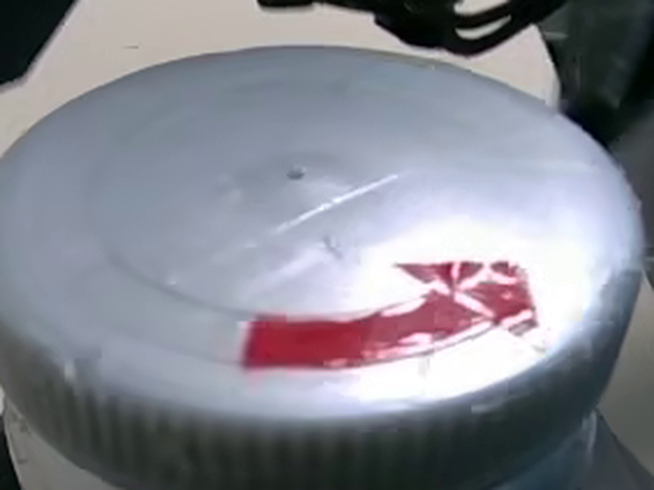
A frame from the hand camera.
The camera's distance to point (417, 169) comes out to 8.1 cm.
Between point (645, 188) and point (465, 442), the one lying at greater depth is point (645, 188).
In the comparison between point (100, 336) and point (142, 112), the closer to the camera is point (100, 336).
In camera coordinates, point (562, 181) has a depth of 8.1 cm.
The estimated depth of point (437, 479) from the camera is 6.3 cm.
The estimated distance from point (437, 479) to point (417, 169) is 2.9 cm.
